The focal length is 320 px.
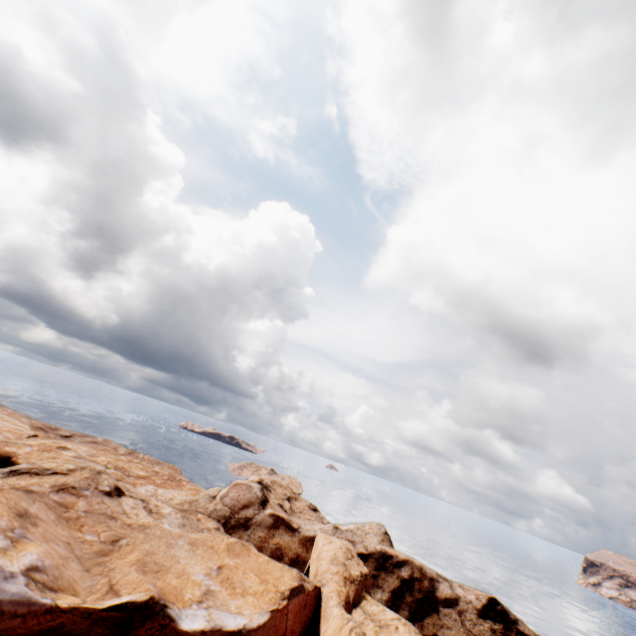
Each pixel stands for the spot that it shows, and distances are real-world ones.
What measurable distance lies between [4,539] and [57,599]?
3.91m

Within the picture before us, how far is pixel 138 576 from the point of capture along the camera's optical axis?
671 inches

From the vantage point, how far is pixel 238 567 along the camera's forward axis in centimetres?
2348

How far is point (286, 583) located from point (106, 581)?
40.0ft

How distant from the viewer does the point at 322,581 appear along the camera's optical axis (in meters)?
27.1

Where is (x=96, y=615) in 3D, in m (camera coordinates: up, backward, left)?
(-13.29, -14.20, 9.87)

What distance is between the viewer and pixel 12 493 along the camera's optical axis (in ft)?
56.7

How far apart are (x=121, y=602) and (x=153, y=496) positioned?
94.0 feet

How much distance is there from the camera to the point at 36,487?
20.4 m

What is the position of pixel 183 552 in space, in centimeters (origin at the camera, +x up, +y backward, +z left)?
(-1748, -2375, 1006)

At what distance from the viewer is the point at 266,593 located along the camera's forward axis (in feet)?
70.6

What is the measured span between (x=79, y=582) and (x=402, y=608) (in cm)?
3321

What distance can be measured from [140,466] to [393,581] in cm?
3712

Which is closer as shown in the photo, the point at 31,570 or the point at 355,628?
the point at 31,570

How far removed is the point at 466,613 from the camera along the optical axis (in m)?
34.0

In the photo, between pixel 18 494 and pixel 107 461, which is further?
pixel 107 461

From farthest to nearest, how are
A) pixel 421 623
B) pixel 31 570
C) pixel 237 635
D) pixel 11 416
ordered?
pixel 11 416
pixel 421 623
pixel 237 635
pixel 31 570

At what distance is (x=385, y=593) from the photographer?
34.9m

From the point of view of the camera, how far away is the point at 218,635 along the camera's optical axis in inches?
658

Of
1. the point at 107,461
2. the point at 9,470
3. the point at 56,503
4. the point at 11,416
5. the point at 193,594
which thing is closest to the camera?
the point at 193,594

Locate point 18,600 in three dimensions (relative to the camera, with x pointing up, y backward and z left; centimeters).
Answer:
(-1138, -1280, 1206)

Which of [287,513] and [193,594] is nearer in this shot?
[193,594]

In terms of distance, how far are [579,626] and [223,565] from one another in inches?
3825
